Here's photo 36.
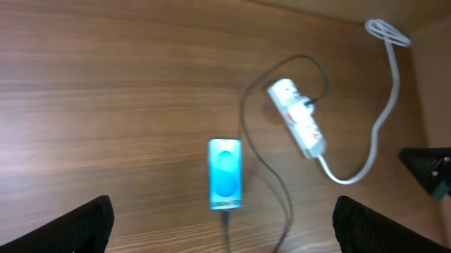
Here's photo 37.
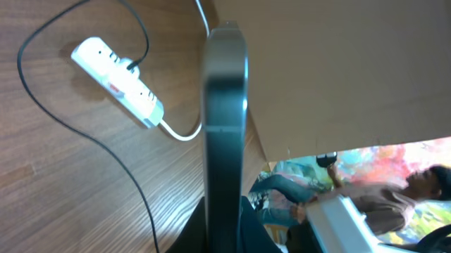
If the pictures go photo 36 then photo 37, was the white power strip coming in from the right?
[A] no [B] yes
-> B
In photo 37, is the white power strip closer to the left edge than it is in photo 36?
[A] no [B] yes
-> B
